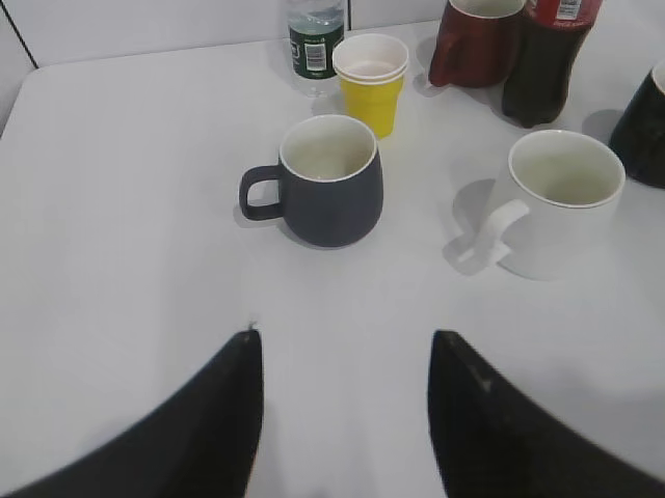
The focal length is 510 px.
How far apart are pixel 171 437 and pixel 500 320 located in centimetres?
34.9

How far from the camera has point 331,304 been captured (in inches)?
15.82

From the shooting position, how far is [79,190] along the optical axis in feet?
1.62

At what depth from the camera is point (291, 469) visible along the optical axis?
0.33 metres

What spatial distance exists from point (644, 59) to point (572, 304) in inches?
14.93

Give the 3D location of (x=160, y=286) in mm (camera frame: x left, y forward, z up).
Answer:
(141, 419, -45)

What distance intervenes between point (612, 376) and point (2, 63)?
683 millimetres

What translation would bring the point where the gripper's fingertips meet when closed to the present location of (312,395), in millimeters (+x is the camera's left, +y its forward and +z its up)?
(17, 236, -79)

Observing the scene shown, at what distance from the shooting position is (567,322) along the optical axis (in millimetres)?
385

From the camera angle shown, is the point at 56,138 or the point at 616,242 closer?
the point at 616,242

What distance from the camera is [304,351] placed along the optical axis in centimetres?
37.8

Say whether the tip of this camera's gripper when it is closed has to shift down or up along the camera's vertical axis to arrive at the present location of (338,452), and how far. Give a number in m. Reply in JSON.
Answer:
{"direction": "down", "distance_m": 0.108}

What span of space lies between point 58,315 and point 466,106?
0.44 metres

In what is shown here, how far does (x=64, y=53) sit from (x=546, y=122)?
56.5cm

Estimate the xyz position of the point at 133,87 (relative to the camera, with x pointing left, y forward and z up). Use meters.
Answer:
(0.231, 0.598, 0.168)

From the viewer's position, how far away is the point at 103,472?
0.07m

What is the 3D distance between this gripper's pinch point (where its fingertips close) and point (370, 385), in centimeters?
25.2

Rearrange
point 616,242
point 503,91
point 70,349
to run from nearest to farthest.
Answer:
point 70,349
point 616,242
point 503,91

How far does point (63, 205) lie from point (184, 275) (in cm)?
15.2

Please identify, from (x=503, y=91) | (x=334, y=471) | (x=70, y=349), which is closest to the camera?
(x=334, y=471)

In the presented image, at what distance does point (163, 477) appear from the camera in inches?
2.53

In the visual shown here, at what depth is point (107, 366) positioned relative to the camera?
1.233 ft

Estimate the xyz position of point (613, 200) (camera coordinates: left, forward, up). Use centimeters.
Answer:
(-19.2, 35.3, 2.1)

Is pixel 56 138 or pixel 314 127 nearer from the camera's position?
pixel 314 127

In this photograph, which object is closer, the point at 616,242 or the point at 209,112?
the point at 616,242

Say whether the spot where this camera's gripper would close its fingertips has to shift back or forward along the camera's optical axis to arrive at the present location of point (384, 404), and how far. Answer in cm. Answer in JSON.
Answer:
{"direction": "forward", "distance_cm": 23.1}

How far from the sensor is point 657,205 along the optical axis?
1.489 feet
